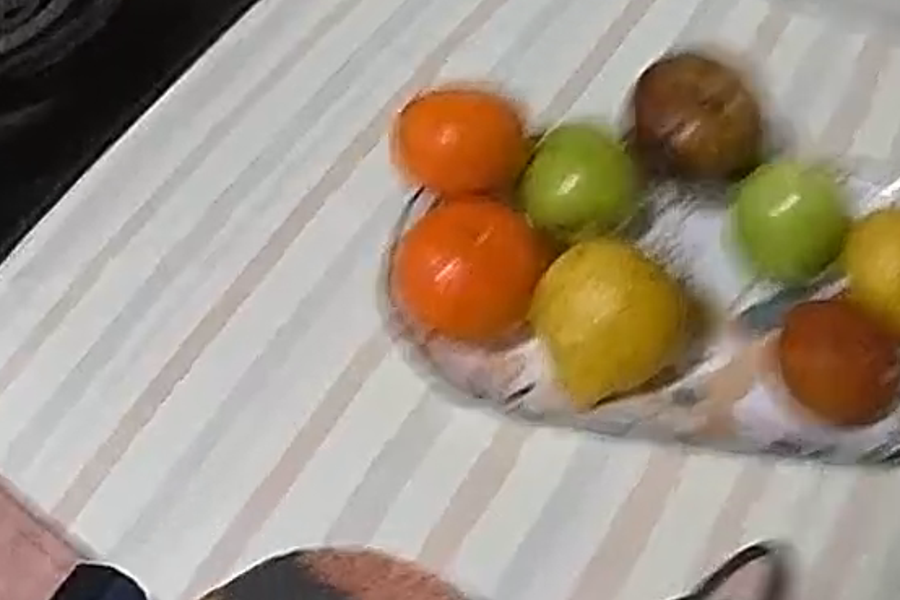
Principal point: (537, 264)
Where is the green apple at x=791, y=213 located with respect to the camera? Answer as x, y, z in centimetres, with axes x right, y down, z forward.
(10.0, -2.8, 40.7)
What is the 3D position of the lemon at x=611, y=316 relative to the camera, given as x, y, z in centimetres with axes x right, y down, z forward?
(2.3, 1.3, 38.1)
